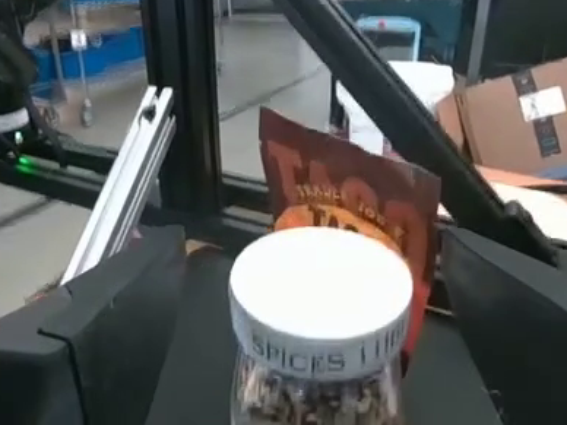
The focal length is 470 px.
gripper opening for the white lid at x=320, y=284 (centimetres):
4.1
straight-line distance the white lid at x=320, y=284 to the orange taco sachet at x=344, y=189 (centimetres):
5.8
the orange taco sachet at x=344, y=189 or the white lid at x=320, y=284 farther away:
orange taco sachet
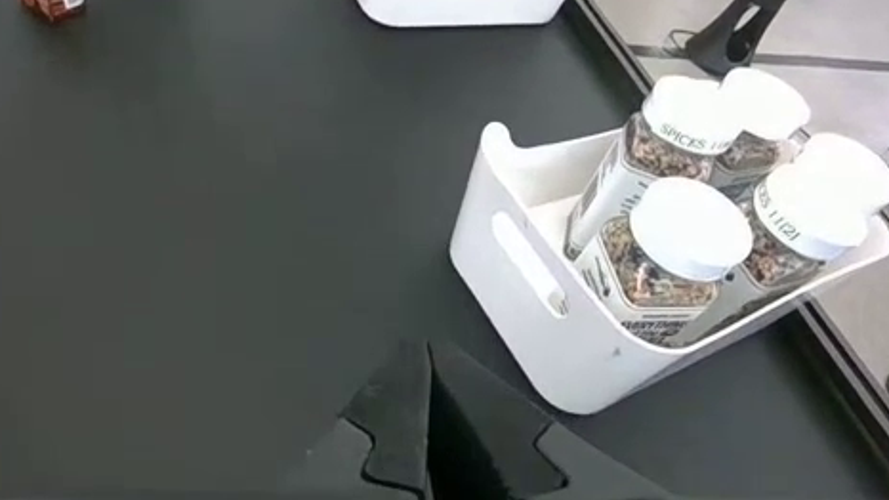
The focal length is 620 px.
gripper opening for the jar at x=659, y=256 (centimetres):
6.5
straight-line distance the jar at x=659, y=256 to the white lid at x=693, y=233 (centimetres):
1.6
